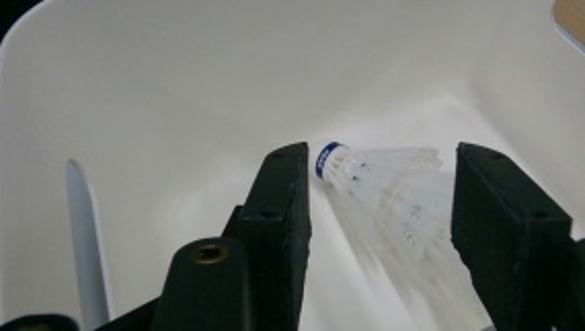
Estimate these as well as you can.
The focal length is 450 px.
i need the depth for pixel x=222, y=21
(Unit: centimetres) Roughly 21.9 cm.
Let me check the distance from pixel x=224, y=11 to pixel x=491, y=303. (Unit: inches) Best guess: 7.1 in.
